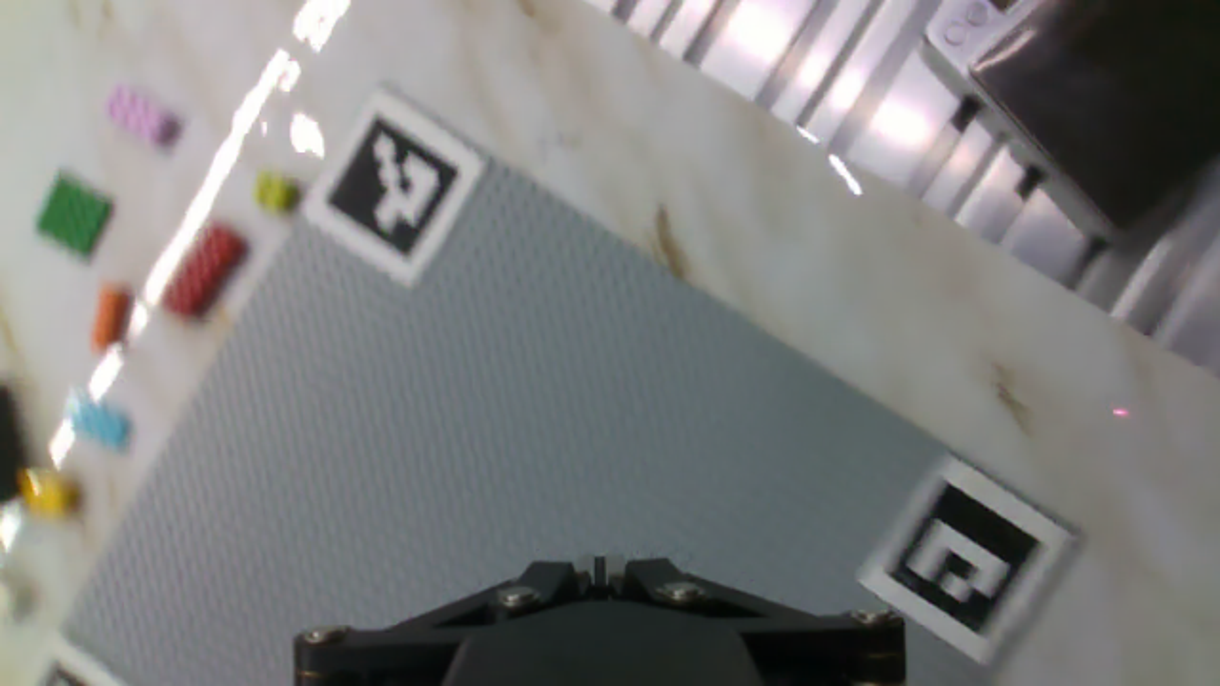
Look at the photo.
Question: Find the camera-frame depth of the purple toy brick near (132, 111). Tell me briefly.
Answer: It's roughly 42.2 cm from the lens.

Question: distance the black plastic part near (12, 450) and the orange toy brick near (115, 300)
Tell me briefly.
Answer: Just about 9.5 cm.

